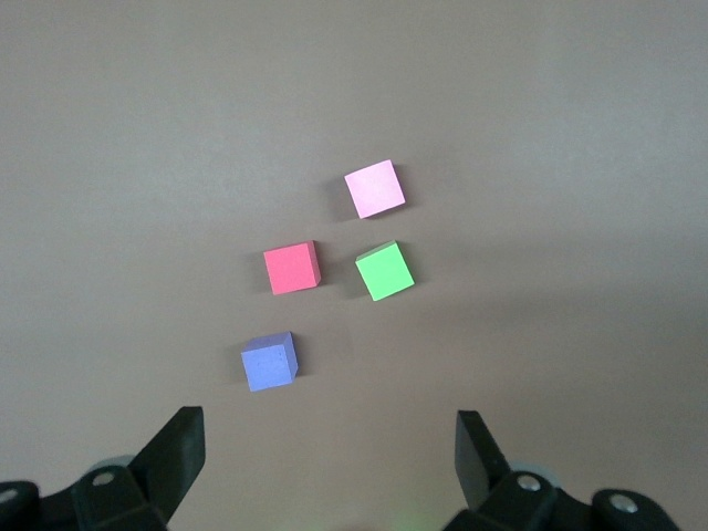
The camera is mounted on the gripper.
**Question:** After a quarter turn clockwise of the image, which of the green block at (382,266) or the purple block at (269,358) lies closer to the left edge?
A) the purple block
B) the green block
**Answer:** A

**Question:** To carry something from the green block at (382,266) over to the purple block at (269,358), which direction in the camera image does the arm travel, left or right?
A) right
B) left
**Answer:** B

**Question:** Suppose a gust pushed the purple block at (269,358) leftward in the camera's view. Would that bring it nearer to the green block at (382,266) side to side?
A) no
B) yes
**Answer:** A

